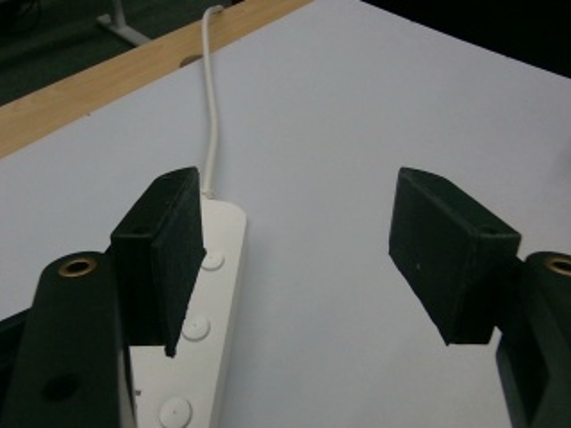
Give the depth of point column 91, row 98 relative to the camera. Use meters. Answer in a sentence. In this image, the depth of point column 91, row 98 is roughly 0.388 m.
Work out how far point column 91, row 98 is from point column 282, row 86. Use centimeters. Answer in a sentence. Point column 91, row 98 and point column 282, row 86 sit about 19.7 cm from each other.
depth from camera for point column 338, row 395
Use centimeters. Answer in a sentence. From the lens, point column 338, row 395 is about 21.9 cm away.
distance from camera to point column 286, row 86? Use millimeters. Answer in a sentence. From the viewpoint of this photo, point column 286, row 86 is 409 mm away.
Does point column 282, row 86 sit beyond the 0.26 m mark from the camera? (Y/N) Y.
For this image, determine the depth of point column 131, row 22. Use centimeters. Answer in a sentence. The z-distance from the camera to point column 131, row 22 is 184.6 cm.
